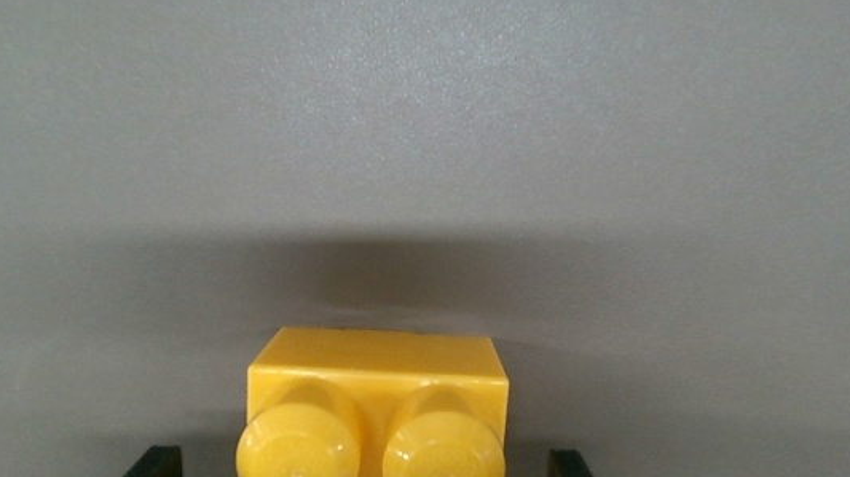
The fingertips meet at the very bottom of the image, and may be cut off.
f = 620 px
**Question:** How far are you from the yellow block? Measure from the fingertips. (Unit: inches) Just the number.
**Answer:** 1.0

